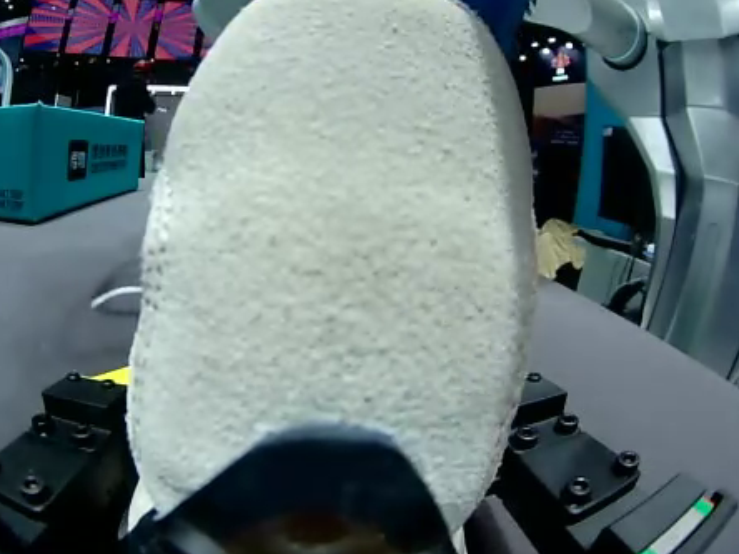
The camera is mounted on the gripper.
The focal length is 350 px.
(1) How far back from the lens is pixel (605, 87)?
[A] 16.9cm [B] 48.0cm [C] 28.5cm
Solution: B
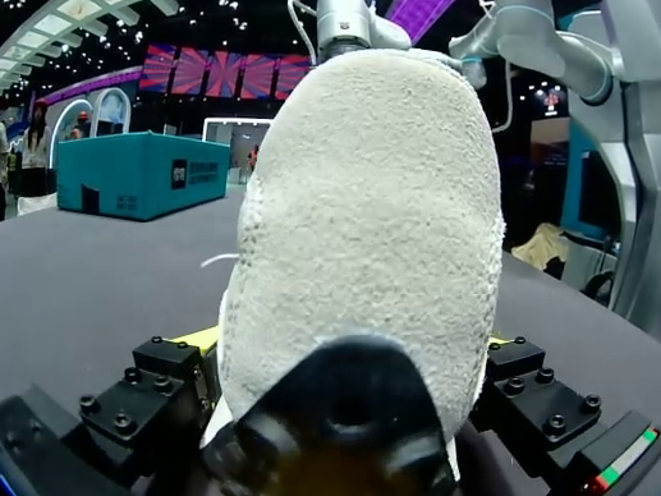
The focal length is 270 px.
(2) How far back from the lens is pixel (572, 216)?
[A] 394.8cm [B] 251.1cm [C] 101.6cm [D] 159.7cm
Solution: D
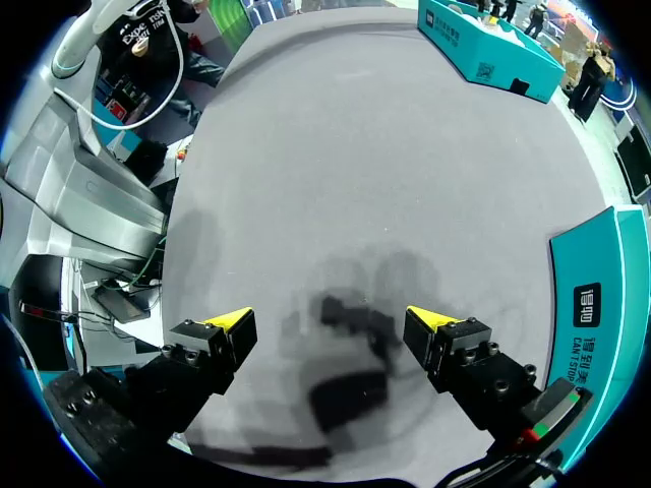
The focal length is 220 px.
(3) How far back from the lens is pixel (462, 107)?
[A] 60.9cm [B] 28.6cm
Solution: B
